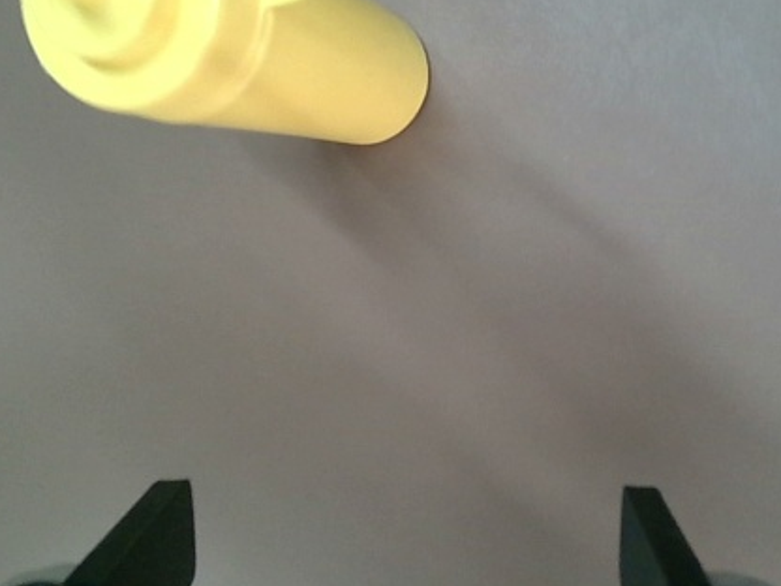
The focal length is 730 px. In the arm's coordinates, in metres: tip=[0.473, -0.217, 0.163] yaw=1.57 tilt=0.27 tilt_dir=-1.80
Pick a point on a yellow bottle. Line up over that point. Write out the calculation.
Yellow bottle: at (214, 25)
Spot straight below the gripper: (534, 347)
Gap right in the image ≈ -0.053 m
Gap up in the image ≈ 0.112 m
Image right, in the arm's axes = (cos(yaw), sin(yaw)) = (cos(1.57), sin(1.57)) = (0.001, 1.000)
Image up, in the arm's axes = (-sin(yaw), cos(yaw)) = (-1.000, 0.001)
Move = gap right × image right + gap up × image up = -0.053 × (0.001, 1.000) + 0.112 × (-1.000, 0.001) = (-0.112, -0.053) m
Goal = tip + move = (0.473, -0.217) + (-0.112, -0.053) = (0.361, -0.270) m
Length of the move = √((-0.112)² + (-0.053)²) = 0.124 m
Lined up already (within 0.02 m)? 0.124 ≥ 0.02, so no
